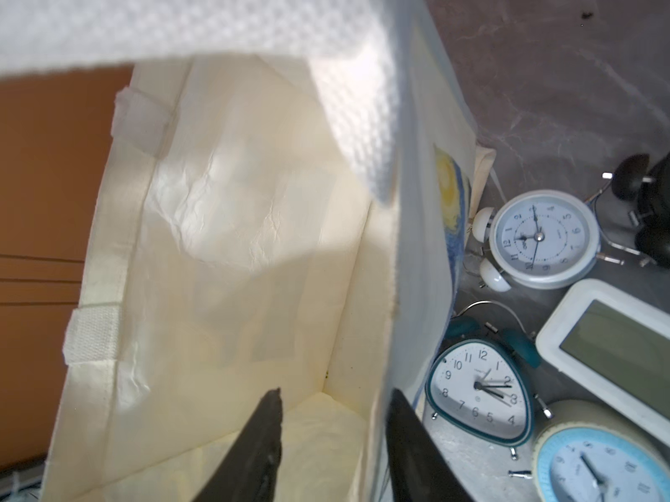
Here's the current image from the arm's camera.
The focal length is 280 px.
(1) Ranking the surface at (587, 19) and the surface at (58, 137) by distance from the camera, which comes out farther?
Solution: The surface at (58, 137)
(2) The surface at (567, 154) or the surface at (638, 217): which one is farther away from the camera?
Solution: The surface at (567, 154)
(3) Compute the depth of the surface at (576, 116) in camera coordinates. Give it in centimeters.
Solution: About 27.6 centimeters
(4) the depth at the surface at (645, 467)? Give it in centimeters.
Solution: About 18.9 centimeters
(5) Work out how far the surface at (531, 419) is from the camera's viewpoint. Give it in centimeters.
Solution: About 22.3 centimeters
